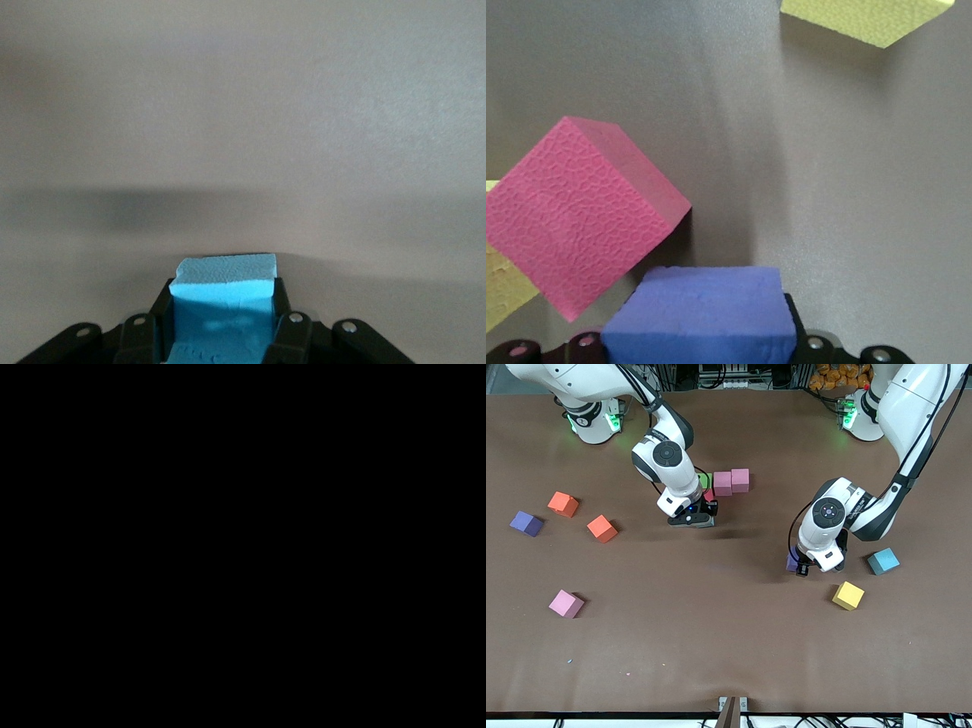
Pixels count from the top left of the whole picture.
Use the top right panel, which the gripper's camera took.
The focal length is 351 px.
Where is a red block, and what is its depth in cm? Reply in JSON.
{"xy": [577, 212], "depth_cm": 13.5}
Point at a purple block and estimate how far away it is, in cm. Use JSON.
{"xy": [699, 316], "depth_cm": 11.5}
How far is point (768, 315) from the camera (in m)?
0.117
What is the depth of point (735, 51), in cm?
18.4
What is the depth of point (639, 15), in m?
0.182
